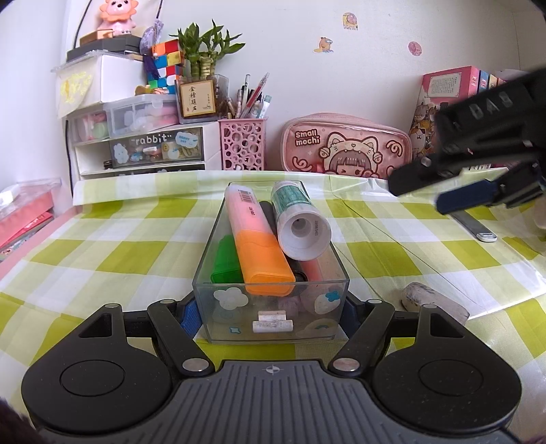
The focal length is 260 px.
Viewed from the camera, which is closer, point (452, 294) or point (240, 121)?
point (452, 294)

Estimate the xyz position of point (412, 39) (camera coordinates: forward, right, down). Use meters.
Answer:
(0.345, 0.282, -0.382)

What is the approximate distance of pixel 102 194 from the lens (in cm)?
28.9

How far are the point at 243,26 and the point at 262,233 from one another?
1.417ft

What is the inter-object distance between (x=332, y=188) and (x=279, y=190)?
0.608 feet

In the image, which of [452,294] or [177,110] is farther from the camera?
[177,110]

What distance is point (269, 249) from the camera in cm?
13.3

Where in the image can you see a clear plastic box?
(239, 307)

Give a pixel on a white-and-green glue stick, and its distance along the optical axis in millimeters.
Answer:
[300, 229], 144 millimeters

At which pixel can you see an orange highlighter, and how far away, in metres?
(263,256), 0.127 metres

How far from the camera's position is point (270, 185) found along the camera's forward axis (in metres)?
0.337

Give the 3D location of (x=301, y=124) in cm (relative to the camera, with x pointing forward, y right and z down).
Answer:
(36.5, 4.5, -16.2)

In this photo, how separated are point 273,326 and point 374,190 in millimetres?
293

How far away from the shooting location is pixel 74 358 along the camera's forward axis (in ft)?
0.167

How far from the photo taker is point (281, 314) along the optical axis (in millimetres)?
120

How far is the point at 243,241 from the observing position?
136mm

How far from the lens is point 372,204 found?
322mm

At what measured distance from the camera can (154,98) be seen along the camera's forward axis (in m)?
0.292

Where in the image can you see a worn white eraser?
(435, 300)

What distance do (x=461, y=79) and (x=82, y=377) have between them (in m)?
0.488
